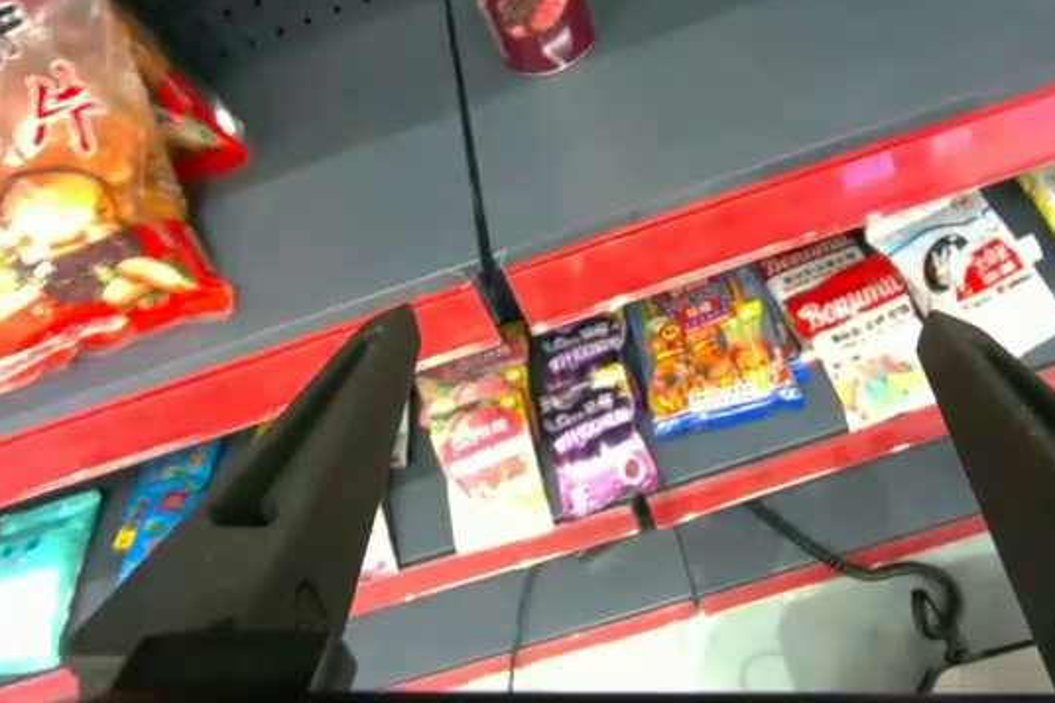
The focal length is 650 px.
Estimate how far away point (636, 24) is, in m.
0.427
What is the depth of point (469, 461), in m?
0.733
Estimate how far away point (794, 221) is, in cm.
34.0
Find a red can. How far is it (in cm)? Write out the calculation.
Location: (540, 22)
Edge pixels: (493, 34), (593, 34)
Size in pixels = 593 - 493 = 100 px
Physical size ≈ 6.4 cm
Depth = focal length × physical size / size in pixels = 650 × 6.4 / 100 = 41.6 cm
